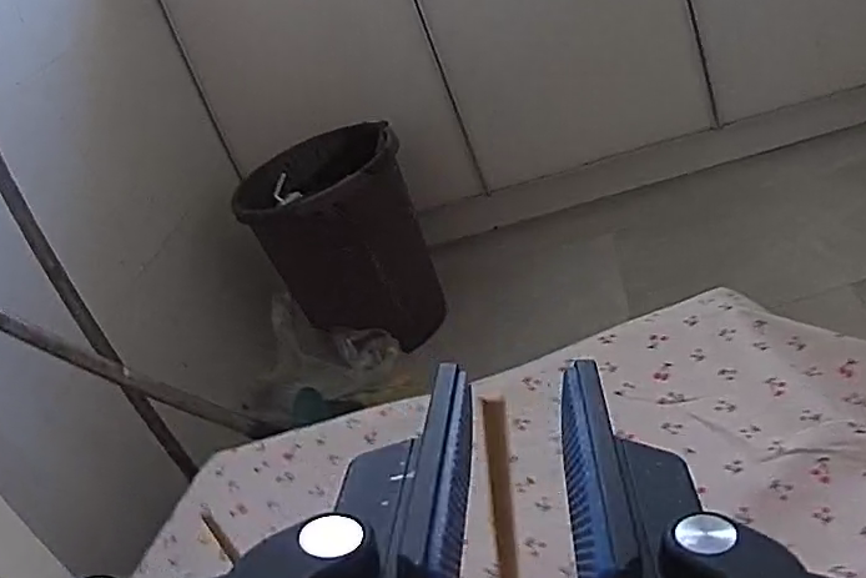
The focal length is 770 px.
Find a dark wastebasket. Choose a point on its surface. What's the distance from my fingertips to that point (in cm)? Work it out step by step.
Where the fingertips would meet: pixel (520, 413), depth ≈ 12.9 cm
Dark wastebasket: pixel (343, 246), depth ≈ 101.9 cm
Ahead = object depth − fingertip depth = 101.9 − 12.9 = 89.0 cm
Right of the fingertips ≈ -23.0 cm
Down from the fingertips ≈ 2.4 cm
Total distance = √(ahead² + right² + down²) = √(89.0² + (-23.0)² + 2.4²) = 92.0 cm
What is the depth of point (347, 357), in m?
1.032
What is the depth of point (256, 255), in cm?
125.0
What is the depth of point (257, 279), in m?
1.229
